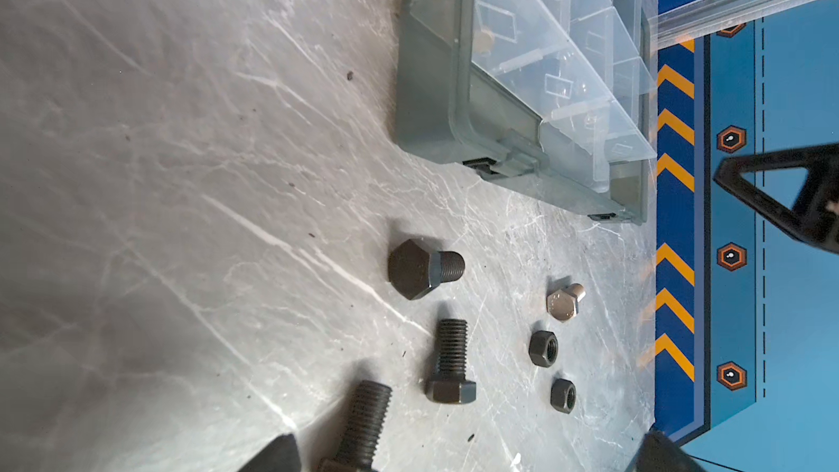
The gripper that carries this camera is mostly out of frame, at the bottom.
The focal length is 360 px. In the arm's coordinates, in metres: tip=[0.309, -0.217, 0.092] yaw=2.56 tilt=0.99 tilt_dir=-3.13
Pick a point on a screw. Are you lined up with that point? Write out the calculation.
Screw: at (449, 388)
Spot straight below the gripper: (311, 390)
Gap right in the picture ≈ 0.062 m
Gap up in the picture ≈ -0.013 m
Picture right, in the arm's axes = (cos(yaw), sin(yaw)) = (cos(2.56), sin(2.56)) = (-0.836, 0.549)
Picture up, in the arm's axes = (-sin(yaw), cos(yaw)) = (-0.549, -0.836)
Move = gap right × picture right + gap up × picture up = 0.062 × (-0.836, 0.549) + (-0.013) × (-0.549, -0.836) = (-0.045, 0.045) m
Goal = tip + move = (0.309, -0.217) + (-0.045, 0.045) = (0.264, -0.172) m
Distance to move = √((-0.045)² + 0.045²) = 0.064 m
Lined up (within 0.02 m)? 0.064 ≥ 0.02, so no
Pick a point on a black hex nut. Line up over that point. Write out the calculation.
Black hex nut: at (544, 340)
Spot straight below the gripper: (311, 390)
Gap right in the picture ≈ 0.180 m
Gap up in the picture ≈ -0.011 m, ignoring height (the point only appears above the landing spot because of the viewpoint)
Picture right, in the arm's axes = (cos(yaw), sin(yaw)) = (cos(2.56), sin(2.56)) = (-0.836, 0.549)
Picture up, in the arm's axes = (-sin(yaw), cos(yaw)) = (-0.549, -0.836)
Move = gap right × picture right + gap up × picture up = 0.180 × (-0.836, 0.549) + (-0.011) × (-0.549, -0.836) = (-0.144, 0.108) m
Goal = tip + move = (0.309, -0.217) + (-0.144, 0.108) = (0.165, -0.109) m
Distance to move = √((-0.144)² + 0.108²) = 0.180 m
Lined up to begin with (within 0.02 m)? 0.180 ≥ 0.02, so no
